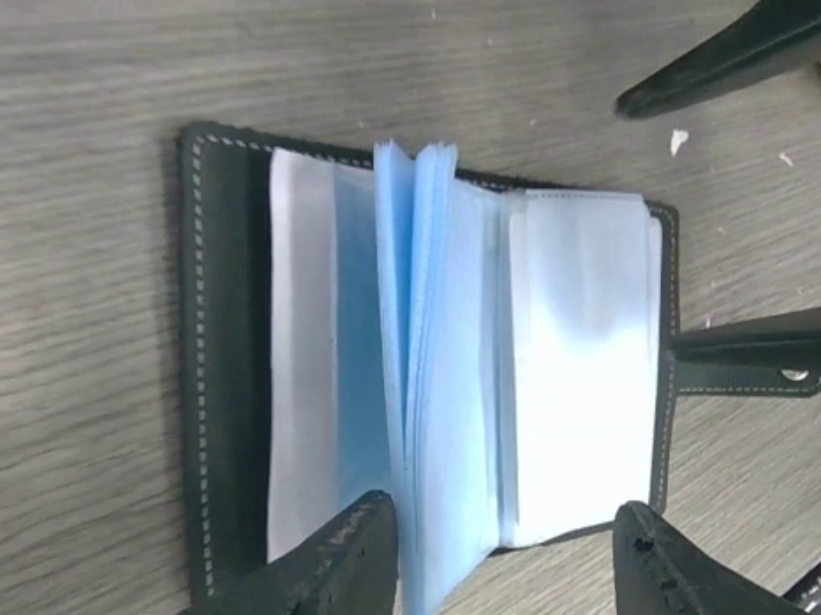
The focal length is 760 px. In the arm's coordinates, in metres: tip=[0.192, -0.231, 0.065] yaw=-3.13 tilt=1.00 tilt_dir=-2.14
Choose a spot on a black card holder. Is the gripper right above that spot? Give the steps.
Black card holder: pixel (226, 150)
Where the gripper would land: (438, 494)
Error right in the picture ~ -0.034 m
Error up in the picture ~ 0.071 m
Picture right, in the arm's axes = (cos(yaw), sin(yaw)) = (cos(-3.13), sin(-3.13)) = (-1.000, -0.012)
Picture up, in the arm's axes = (-sin(yaw), cos(yaw)) = (0.012, -1.000)
Move = error right * picture right + error up * picture up = -0.034 * (-1.000, -0.012) + 0.071 * (0.012, -1.000) = (0.035, -0.071) m
New position = tip + move = (0.192, -0.231) + (0.035, -0.071) = (0.227, -0.302) m
Length of the move = sqrt(0.035**2 + (-0.071)**2) = 0.079 m
Lined up (within 0.02 m)? 0.079 >= 0.02, so no
